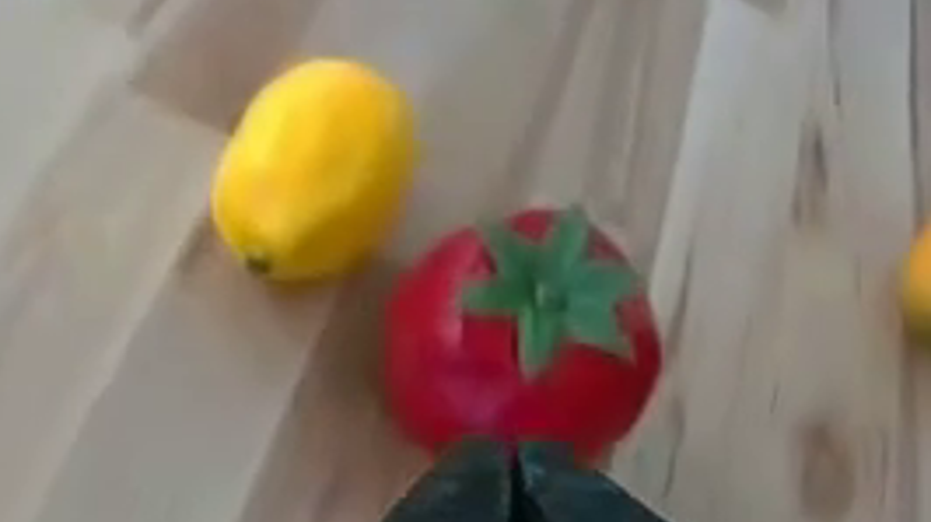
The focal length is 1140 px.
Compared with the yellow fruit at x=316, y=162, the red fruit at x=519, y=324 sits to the right in the photo.
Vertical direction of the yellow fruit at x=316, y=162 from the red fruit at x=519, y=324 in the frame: up
